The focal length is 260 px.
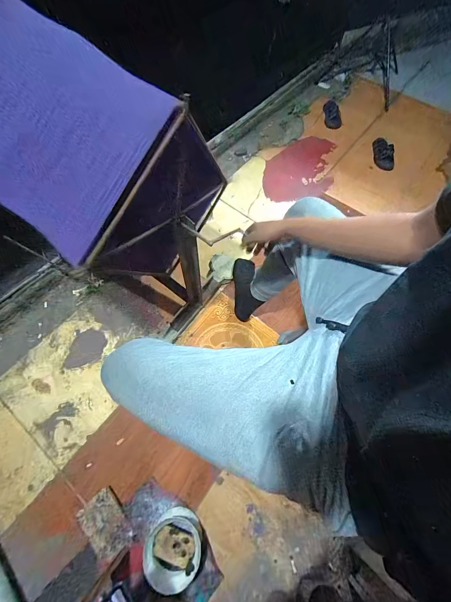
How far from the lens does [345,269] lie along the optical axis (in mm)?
511

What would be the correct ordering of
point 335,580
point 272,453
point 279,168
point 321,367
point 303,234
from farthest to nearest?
point 279,168
point 335,580
point 303,234
point 321,367
point 272,453

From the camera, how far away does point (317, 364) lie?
415 mm

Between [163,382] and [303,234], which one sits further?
[303,234]

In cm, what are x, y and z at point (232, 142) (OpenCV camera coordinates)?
(4.4, -88.8, 138.7)

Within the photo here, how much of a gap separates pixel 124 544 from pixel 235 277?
0.890 metres

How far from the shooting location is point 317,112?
153.6cm

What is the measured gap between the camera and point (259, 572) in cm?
77.6

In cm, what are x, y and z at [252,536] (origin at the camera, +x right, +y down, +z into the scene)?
(8.3, 68.0, 80.6)

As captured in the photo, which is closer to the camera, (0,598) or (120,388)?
(120,388)

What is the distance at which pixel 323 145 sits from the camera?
4.858ft

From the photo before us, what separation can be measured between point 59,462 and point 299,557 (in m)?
0.766

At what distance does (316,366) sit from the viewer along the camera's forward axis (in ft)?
1.358

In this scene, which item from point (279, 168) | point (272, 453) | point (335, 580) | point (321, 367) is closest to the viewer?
point (272, 453)

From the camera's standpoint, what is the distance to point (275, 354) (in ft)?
1.521

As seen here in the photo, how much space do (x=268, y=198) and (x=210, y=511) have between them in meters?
1.296

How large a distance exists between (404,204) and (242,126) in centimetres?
106.3

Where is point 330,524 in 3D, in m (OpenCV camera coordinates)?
(0.143, 0.297, 0.366)

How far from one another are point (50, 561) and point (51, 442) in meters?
0.287

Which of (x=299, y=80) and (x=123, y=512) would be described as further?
(x=299, y=80)

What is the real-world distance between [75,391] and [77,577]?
47.7cm

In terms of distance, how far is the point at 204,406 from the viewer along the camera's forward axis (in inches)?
16.02

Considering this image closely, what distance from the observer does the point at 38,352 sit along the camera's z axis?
0.993 metres
